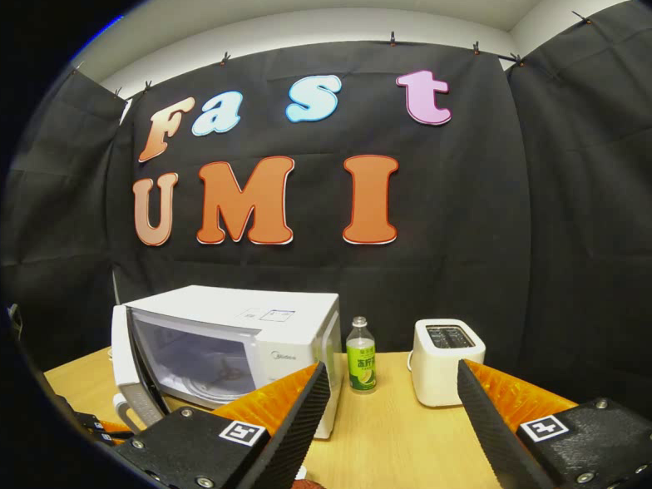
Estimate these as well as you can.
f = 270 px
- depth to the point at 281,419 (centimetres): 9.0
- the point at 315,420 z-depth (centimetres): 10.9
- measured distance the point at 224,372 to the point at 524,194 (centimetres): 101.9
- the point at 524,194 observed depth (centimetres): 65.8
